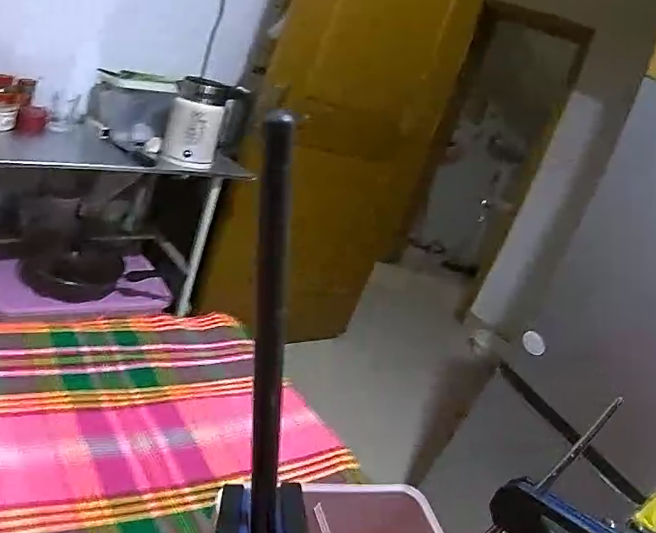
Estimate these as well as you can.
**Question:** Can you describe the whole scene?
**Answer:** This is a tilted view of a room with a bright pink, green and orange plaid cloth in the foreground and a dark upright rod in front of it. On the left, a table holds a kettle, jars and a clear container, with a dark pan on a lower level. An open yellow-brown door stands near the middle, and a doorway behind it leads to another room.

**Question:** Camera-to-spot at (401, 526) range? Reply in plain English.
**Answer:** Close to 1.1 ft.

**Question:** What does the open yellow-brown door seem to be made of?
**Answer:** Wood

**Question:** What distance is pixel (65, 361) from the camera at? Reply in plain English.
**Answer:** 1.7 ft, roughly.

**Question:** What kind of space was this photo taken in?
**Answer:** A room inside a home

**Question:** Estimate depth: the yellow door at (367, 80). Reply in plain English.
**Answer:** It's 5.6 ft away.

